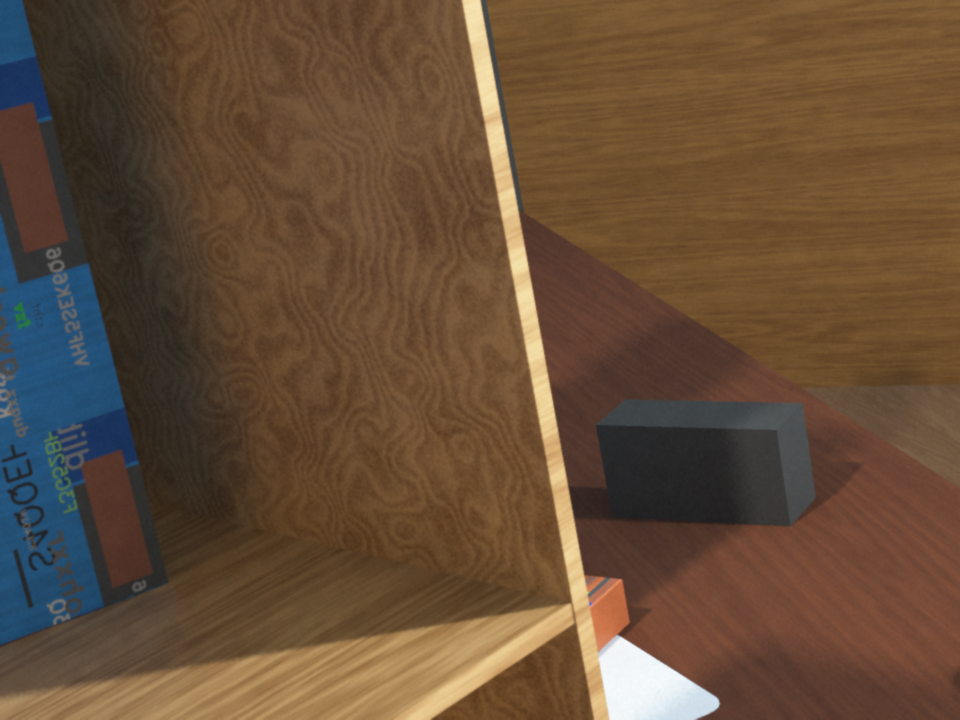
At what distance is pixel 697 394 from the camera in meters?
1.404

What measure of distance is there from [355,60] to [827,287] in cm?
353.2

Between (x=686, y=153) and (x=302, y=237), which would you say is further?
(x=686, y=153)

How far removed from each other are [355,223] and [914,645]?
1.772 feet

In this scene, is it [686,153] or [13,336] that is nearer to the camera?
[13,336]

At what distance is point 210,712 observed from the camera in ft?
1.741

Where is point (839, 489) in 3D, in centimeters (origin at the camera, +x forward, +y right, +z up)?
(120.2, 21.8, -7.8)

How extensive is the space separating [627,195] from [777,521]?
2964 mm

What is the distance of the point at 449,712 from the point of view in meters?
0.612

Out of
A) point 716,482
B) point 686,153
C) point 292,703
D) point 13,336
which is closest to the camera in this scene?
point 292,703

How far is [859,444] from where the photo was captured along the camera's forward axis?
126.3 cm

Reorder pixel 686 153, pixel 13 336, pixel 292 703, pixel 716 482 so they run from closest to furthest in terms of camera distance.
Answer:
pixel 292 703
pixel 13 336
pixel 716 482
pixel 686 153

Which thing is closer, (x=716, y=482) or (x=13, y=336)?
(x=13, y=336)

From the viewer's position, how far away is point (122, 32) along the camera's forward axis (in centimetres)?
60.6

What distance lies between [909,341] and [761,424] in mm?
2891

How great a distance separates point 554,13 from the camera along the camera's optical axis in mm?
4018

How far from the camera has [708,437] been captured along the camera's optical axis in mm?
1170

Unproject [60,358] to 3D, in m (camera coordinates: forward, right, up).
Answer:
(0.588, -0.124, 0.000)

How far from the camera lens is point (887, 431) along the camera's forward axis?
12.425 ft

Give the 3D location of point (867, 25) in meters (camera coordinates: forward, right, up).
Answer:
(3.770, 0.736, 0.635)

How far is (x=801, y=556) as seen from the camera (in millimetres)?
1123

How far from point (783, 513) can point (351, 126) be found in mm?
669

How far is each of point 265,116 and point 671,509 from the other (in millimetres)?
673
